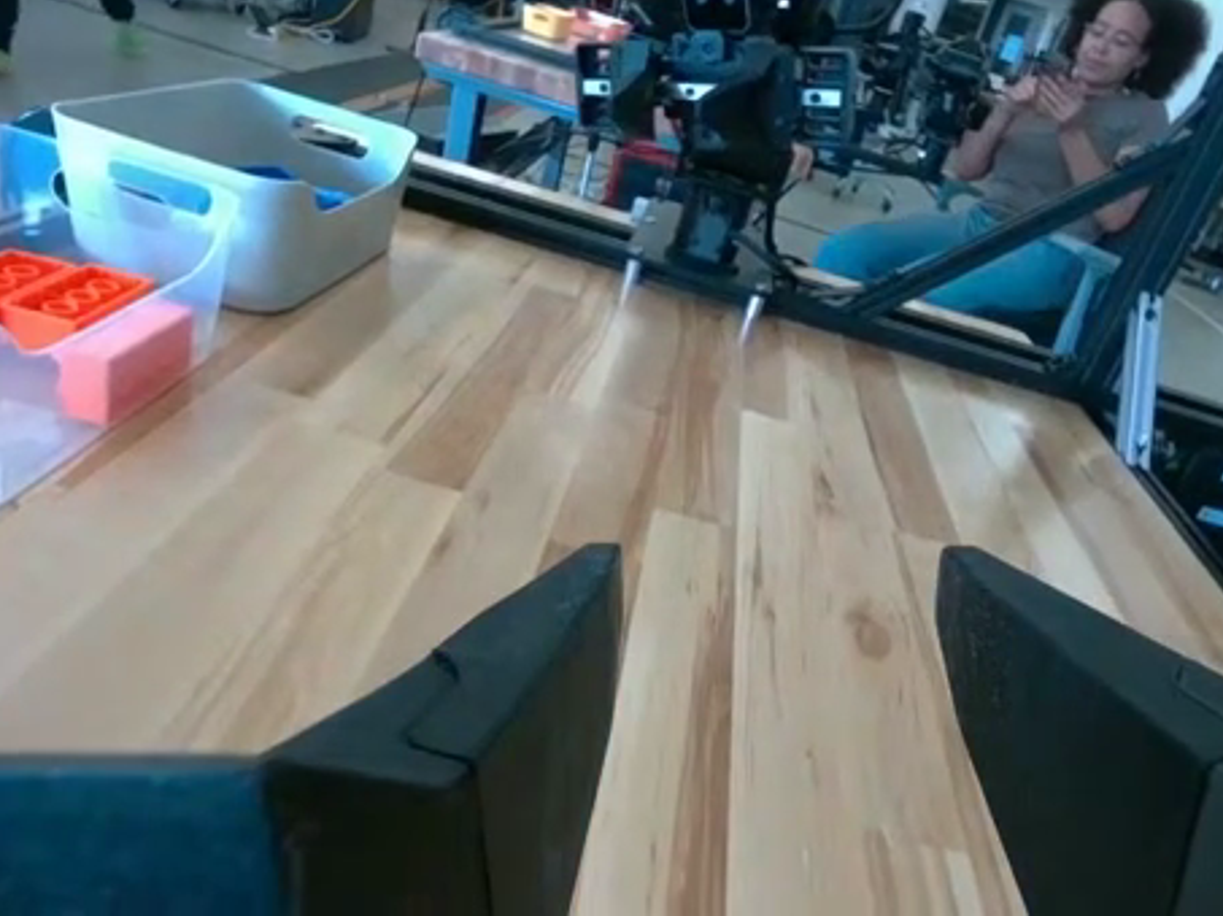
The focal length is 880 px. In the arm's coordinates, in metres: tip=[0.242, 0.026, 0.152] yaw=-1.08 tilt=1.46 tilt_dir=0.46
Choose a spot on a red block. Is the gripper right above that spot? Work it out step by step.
Red block: pixel (125, 360)
Where the gripper would land: below the picture
Gap right in the picture ~ -0.232 m
Gap up in the picture ~ 0.254 m
Picture right, in the arm's axes = (cos(yaw), sin(yaw)) = (cos(-1.08), sin(-1.08)) = (0.471, -0.882)
Picture up, in the arm's axes = (-sin(yaw), cos(yaw)) = (0.882, 0.471)
Move = gap right * picture right + gap up * picture up = -0.232 * (0.471, -0.882) + 0.254 * (0.882, 0.471) = (0.115, 0.324) m
Goal = tip + move = (0.242, 0.026) + (0.115, 0.324) = (0.357, 0.350) m
Distance to move = sqrt(0.115**2 + 0.324**2) = 0.344 m
Lined up (within 0.02 m)? 0.344 >= 0.02, so no
